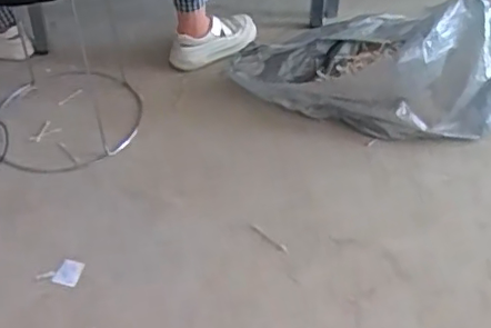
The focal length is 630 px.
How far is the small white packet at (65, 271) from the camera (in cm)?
113.6
